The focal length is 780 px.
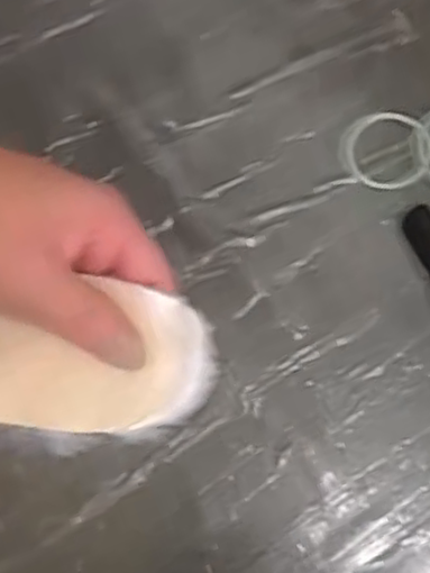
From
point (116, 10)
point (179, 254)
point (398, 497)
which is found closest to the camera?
point (398, 497)

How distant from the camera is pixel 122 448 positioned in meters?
0.347

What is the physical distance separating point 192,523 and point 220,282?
0.111 meters

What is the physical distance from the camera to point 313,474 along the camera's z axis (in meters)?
0.336

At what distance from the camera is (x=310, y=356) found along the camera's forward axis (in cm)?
35.4

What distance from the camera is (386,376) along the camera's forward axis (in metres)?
0.347

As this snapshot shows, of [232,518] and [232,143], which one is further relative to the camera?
[232,143]

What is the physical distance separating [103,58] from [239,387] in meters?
0.184

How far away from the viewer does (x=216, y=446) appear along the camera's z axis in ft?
1.132

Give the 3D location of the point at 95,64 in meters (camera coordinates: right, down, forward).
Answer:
(-0.059, -0.111, 0.411)

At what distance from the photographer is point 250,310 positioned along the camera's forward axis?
0.363 metres

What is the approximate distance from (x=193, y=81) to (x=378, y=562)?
249mm

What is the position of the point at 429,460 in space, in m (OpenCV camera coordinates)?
(0.094, 0.076, 0.331)

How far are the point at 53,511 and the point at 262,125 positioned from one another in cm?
20.9

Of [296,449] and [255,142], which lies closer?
[296,449]

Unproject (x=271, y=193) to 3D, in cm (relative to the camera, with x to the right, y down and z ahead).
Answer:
(2.8, -4.5, 38.1)

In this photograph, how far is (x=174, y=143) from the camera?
39.4 cm

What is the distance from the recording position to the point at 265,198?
1.250ft

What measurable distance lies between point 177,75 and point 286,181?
80mm

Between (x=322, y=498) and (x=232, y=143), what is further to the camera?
(x=232, y=143)

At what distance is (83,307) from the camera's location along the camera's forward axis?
0.312 metres

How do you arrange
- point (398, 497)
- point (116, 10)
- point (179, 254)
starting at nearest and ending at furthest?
point (398, 497) < point (179, 254) < point (116, 10)
